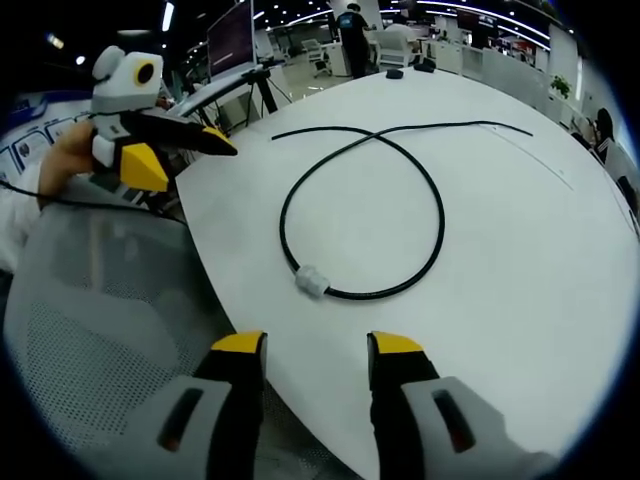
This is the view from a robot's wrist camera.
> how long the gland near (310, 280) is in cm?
Around 3.4 cm.
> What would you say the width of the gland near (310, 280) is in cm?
Around 2.3 cm.
